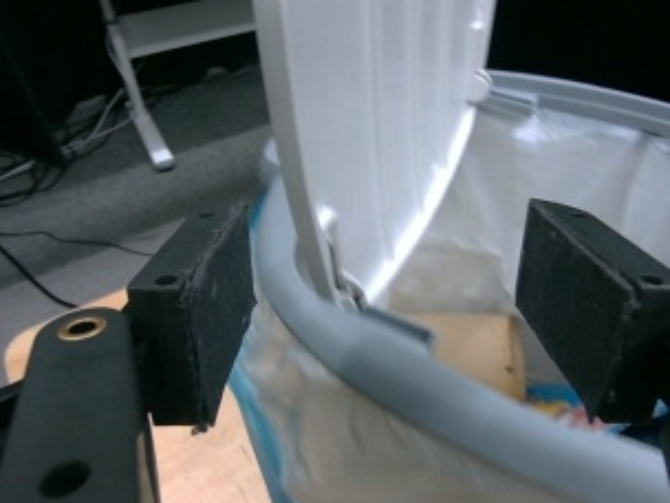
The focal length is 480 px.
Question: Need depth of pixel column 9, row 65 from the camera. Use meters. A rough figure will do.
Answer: Depth: 1.30 m.

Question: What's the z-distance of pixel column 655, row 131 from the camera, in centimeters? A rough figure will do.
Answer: 21 cm from the camera.

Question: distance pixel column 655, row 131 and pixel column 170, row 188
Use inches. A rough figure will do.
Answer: Estimated: 64 in.

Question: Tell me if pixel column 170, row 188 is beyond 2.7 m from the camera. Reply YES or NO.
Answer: NO

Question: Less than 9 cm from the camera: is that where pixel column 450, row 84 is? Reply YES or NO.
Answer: NO

